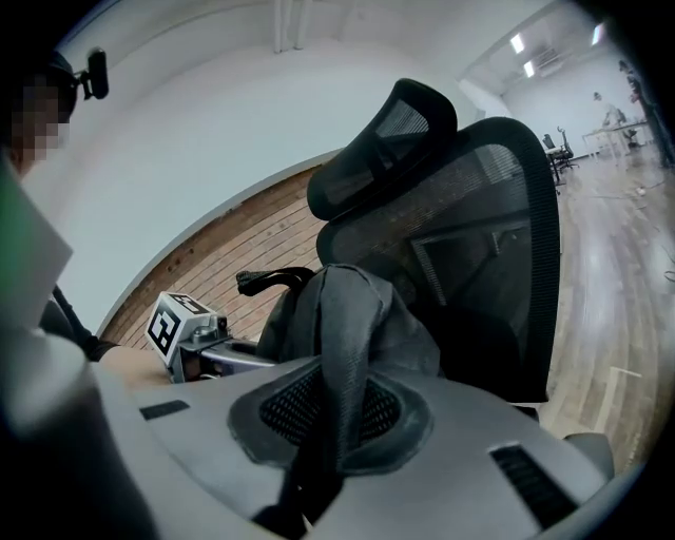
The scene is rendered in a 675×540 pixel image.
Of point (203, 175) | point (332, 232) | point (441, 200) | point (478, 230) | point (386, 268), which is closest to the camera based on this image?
point (478, 230)

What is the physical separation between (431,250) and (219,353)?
35.4cm

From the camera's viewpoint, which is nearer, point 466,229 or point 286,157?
point 466,229

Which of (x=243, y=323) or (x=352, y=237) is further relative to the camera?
(x=243, y=323)

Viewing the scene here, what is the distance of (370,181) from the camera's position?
11.67 inches

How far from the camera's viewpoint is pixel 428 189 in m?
0.234

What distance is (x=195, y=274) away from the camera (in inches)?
28.00

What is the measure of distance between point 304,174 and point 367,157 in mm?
718

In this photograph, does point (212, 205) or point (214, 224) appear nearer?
point (212, 205)

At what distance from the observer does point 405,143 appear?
0.215 meters

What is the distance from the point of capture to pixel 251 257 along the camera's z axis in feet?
2.608

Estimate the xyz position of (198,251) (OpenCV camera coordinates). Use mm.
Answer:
(-774, -125, 713)

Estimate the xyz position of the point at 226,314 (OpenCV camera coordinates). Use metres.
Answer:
(-0.622, 0.227, 0.762)

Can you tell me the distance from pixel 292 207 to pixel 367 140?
663 millimetres

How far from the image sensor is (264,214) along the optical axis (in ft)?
2.640

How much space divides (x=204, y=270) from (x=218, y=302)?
0.638 ft

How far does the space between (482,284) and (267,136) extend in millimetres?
1092

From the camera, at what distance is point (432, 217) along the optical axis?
24.5 centimetres

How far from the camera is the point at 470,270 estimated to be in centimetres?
22.0

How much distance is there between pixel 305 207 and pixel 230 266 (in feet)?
1.739

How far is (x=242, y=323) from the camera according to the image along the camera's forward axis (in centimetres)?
78.6

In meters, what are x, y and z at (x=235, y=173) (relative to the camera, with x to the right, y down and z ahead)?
(-0.517, -0.507, 0.641)

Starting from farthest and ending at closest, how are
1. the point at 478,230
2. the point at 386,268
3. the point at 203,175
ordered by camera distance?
the point at 203,175
the point at 386,268
the point at 478,230
